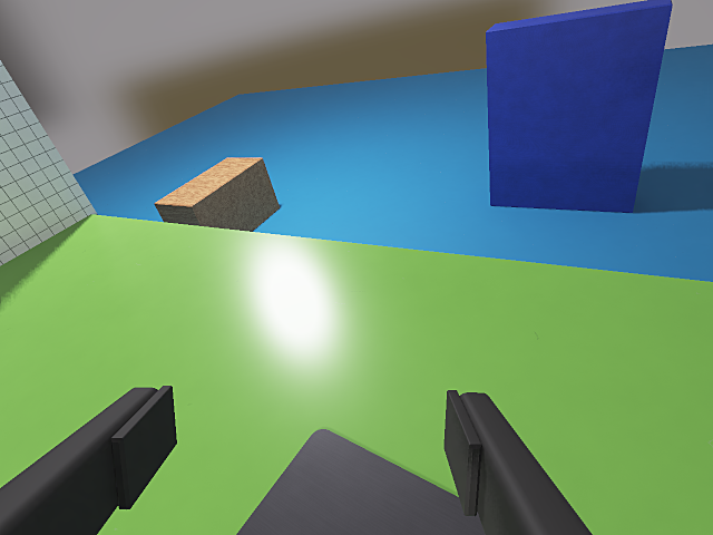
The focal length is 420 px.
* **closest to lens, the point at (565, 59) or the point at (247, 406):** The point at (247, 406)
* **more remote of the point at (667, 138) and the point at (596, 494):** The point at (667, 138)
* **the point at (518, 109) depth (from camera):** 1.69 m
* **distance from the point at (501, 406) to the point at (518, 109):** 1.63 m
